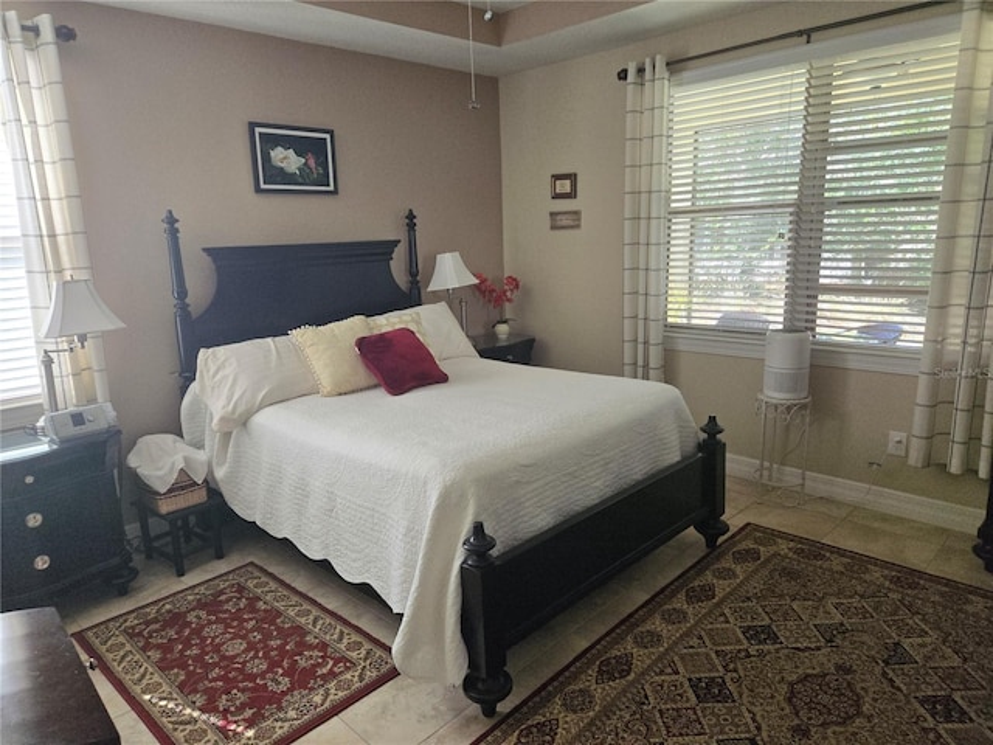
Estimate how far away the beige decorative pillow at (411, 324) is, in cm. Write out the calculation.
Endpoints: (369, 325), (437, 352)
True size ≈ 40.5 cm
Size in pixels = √((437 - 369)² + (352 - 325)²) = 73 px
Focal length ≈ 650 px
Depth = focal length × true size / size in pixels = 650 × 40.5 / 73 = 360.6 cm
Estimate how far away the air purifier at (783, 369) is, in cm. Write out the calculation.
Endpoints: (788, 330), (785, 400)
True size ≈ 36.6 cm
Size in pixels = √((788 - 785)² + (400 - 330)²) = 70 px
Depth = focal length × true size / size in pixels = 650 × 36.6 / 70 = 339.9 cm
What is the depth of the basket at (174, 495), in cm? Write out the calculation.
Endpoints: (138, 498), (208, 489)
True size ≈ 31.9 cm
Size in pixels = √((208 - 138)² + (498 - 489)²) = 71 px
Depth = focal length × true size / size in pixels = 650 × 31.9 / 71 = 292.0 cm
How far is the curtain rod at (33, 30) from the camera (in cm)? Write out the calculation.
Endpoints: (21, 31), (76, 32)
True size ≈ 23.5 cm
Size in pixels = √((76 - 21)² + (32 - 31)²) = 55 px
Depth = focal length × true size / size in pixels = 650 × 23.5 / 55 = 277.7 cm
